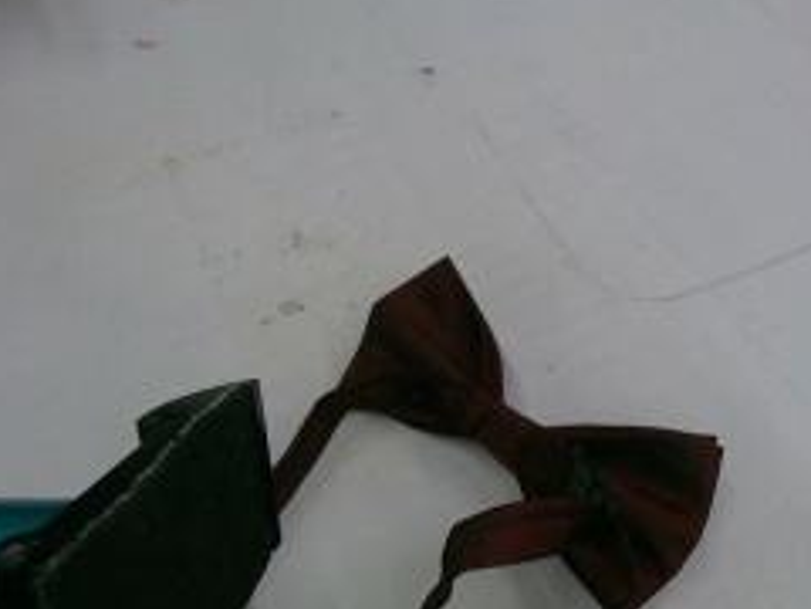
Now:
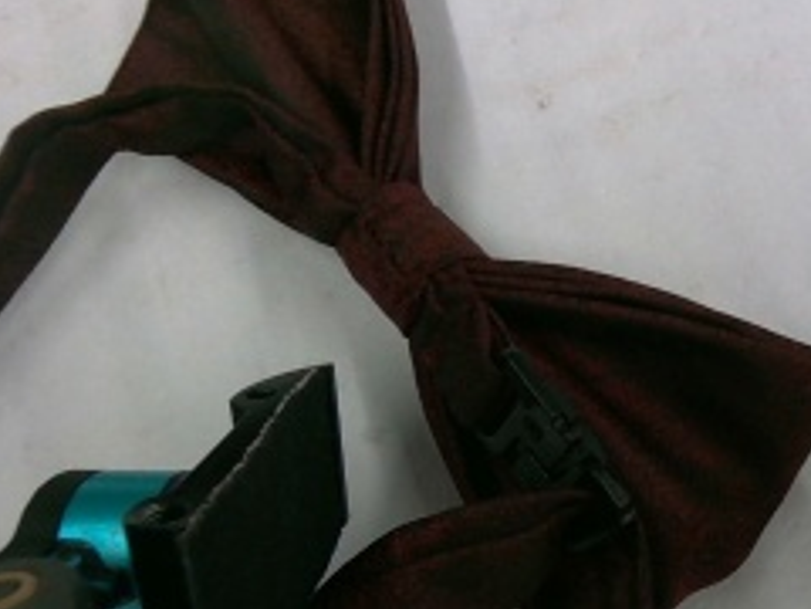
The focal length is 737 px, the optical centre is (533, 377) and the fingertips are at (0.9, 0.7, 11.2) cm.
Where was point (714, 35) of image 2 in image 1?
[622, 330]
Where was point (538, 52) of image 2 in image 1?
[543, 347]
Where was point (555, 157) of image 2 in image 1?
[562, 390]
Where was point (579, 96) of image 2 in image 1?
[567, 363]
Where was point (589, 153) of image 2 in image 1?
[578, 386]
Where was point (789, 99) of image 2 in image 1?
[665, 351]
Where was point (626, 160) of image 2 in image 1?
[596, 386]
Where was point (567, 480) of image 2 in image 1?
[591, 501]
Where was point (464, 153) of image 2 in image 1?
[517, 395]
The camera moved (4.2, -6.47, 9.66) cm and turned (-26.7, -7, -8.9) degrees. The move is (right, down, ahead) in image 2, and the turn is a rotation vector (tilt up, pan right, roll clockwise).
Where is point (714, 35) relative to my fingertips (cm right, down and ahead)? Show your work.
Same point in image 1: (622, 330)
Lens distortion: small
With the camera's turn undone = (622, 330) rotated by (26.7, 7, 8.9) degrees = (775, -33)
Disparity in y = -33 - 35 = -68 px
Pixels from centre = -33 - 377 = -410 px
Depth = (focal length × move down - pixels from centre × move ahead) / disparity = (737 × (-6.47) - (-410) × 9.66) / (-68) = (-4768.39 - (-3960.6)) / (-68) = -807.79 / (-68) = 11.9 cm
Right of the camera = (x - centre x) × depth / focal length = (714 - 533) × 11.9 / 737 = 2.9 cm
Down from the camera = (y - centre y) × depth / focal length = (35 - 377) × 11.9 / 737 = -5.5 cm
From the fingertips = (right, down, depth) - fingertips = (2.9, -5.5, 11.9) - (0.9, 0.7, 11.2) = (2.0, -6.2, 0.7) cm
Is that point where the fingertips would close? no
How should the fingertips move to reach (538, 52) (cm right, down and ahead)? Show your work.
Same point in image 1: (543, 347)
Lens distortion: small
With the camera's turn undone = (543, 347) rotated by (26.7, 7, 8.9) degrees = (678, -23)
Disparity in x = 678 - 538 = 140 px
Pixels from centre = 678 - 533 = 145 px
Depth = (focal length × move right - pixels from centre × move ahead) / disparity = (737 × 4.2 - 145 × 9.66) / 140 = (3095.4 - 1400.7) / 140 = 1694.7 / 140 = 12.1 cm
Right of the camera = (x - centre x) × depth / focal length = (538 - 533) × 12.1 / 737 = 0.1 cm
Down from the camera = (y - centre y) × depth / focal length = (52 - 377) × 12.1 / 737 = -5.3 cm
From the fingertips = (right, down, depth) - fingertips = (0.1, -5.3, 12.1) - (0.9, 0.7, 11.2) = (-0.8, -6.0, 0.9) cm
Is that point where the fingertips would close? no
